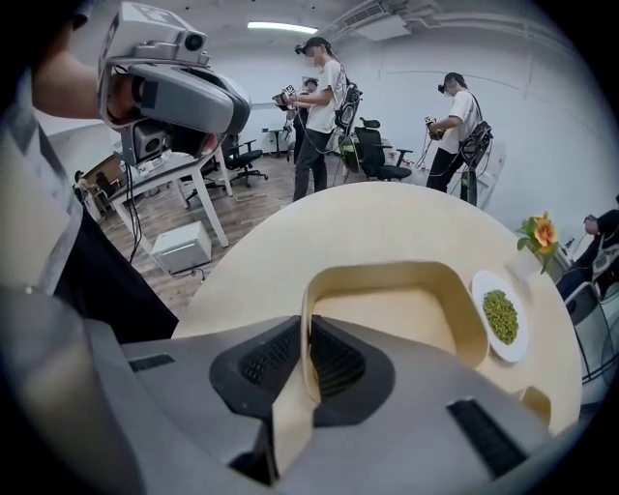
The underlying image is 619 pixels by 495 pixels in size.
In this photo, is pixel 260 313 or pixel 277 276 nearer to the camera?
pixel 260 313

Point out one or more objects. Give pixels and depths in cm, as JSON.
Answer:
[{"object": "round pale table", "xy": [387, 227], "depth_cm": 24.6}, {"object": "shallow tan rounded container", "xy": [393, 325], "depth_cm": 13.1}]

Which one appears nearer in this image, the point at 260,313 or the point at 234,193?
the point at 260,313

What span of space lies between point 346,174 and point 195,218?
8.515 feet

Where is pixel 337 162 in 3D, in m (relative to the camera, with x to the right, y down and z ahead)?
(0.675, -2.058, 3.281)

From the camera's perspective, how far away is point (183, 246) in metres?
0.89

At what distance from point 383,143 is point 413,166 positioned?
86.6cm

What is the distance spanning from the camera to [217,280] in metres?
0.17

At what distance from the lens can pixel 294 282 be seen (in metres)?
0.17

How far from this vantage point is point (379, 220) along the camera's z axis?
26.0cm

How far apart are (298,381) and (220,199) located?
2.39m

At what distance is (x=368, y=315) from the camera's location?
0.14 metres

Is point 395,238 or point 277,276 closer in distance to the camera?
point 277,276

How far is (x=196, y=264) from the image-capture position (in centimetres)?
104.3

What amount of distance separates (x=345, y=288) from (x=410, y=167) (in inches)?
114.95

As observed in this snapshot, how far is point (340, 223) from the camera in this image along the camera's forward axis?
0.25 meters

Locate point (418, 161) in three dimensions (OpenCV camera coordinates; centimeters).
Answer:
(181.0, -141.2, 190.5)

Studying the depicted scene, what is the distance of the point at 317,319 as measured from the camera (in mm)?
103
